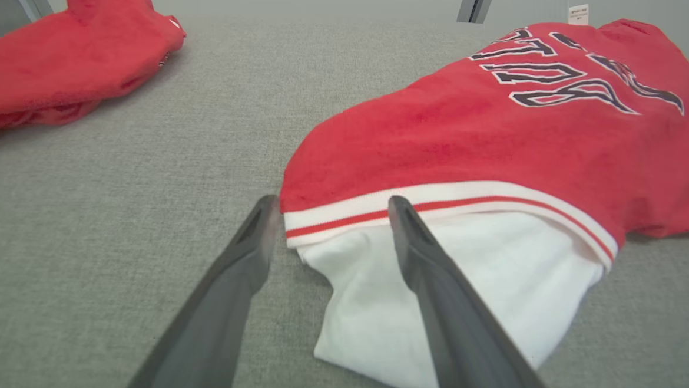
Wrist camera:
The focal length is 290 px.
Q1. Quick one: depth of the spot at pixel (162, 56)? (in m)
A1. 0.223 m

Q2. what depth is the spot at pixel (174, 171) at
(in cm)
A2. 16.2 cm

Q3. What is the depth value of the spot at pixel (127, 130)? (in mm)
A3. 183 mm

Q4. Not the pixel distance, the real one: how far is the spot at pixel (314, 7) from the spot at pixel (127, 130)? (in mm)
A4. 582 mm

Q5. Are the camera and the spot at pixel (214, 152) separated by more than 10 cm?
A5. yes

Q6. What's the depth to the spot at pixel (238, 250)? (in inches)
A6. 3.0 in

